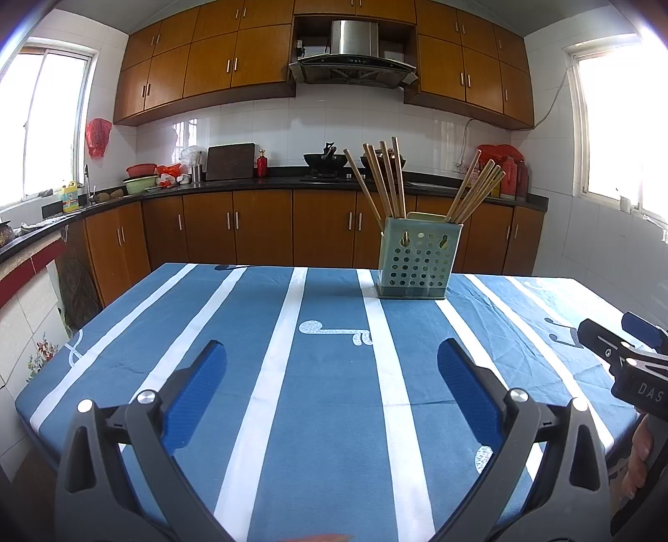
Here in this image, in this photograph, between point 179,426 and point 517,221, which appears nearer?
point 179,426

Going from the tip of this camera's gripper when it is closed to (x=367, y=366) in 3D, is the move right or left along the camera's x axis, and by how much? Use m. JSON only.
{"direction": "right", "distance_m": 0.039}

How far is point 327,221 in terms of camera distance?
1539 millimetres

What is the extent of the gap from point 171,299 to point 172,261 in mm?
1516

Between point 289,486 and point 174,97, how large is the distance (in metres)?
2.249

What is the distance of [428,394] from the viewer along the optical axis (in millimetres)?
240

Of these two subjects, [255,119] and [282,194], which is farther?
[255,119]

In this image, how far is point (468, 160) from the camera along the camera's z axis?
1906 mm

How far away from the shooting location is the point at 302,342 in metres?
0.322

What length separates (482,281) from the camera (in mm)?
531

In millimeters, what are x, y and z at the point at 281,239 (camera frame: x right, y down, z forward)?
(-325, -205, 1577)

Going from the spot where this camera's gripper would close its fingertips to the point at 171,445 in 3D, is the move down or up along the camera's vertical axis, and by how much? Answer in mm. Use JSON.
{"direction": "down", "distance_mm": 21}

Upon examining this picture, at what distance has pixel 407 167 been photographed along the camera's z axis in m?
1.945

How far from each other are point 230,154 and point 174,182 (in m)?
0.556

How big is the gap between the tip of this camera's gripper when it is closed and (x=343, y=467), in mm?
129

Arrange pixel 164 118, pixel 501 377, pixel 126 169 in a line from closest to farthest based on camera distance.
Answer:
pixel 501 377
pixel 126 169
pixel 164 118

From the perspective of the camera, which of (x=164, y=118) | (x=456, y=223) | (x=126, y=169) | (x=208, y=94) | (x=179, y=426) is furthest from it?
(x=164, y=118)

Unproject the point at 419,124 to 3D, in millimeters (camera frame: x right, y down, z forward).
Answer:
(722, -1237, 1804)

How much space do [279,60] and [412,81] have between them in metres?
0.973

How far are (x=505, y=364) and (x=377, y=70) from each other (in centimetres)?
185.9

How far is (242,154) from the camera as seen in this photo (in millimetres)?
1829

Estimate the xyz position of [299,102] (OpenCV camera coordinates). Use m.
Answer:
(-0.278, -1.376, 1.736)

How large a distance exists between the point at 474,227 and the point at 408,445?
67.24 inches

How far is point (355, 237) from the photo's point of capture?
5.192 feet

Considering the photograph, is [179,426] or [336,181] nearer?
[179,426]

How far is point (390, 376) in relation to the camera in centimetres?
26.8

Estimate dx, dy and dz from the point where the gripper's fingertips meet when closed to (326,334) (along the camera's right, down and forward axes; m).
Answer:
(-0.009, 0.050, 0.210)
